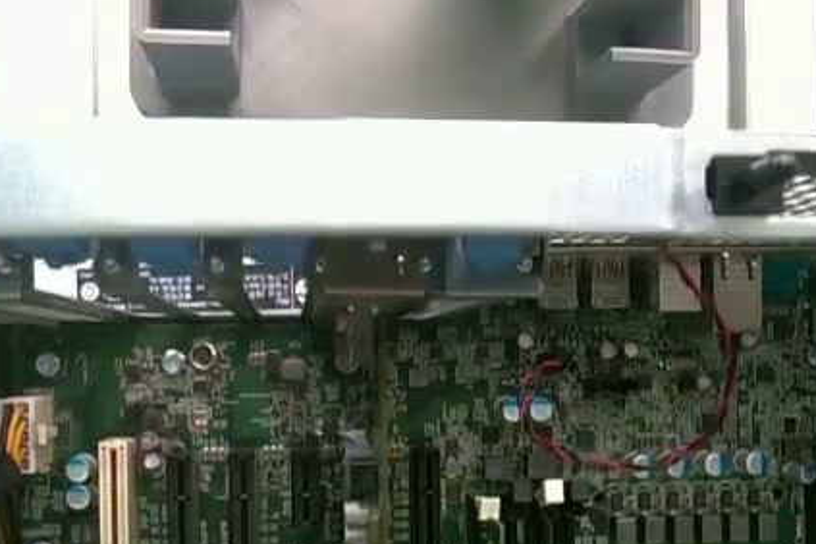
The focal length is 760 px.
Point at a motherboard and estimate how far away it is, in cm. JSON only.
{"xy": [280, 452], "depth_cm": 25.9}
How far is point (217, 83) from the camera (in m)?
0.27
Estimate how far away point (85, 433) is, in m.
0.25
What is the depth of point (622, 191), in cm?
11.3
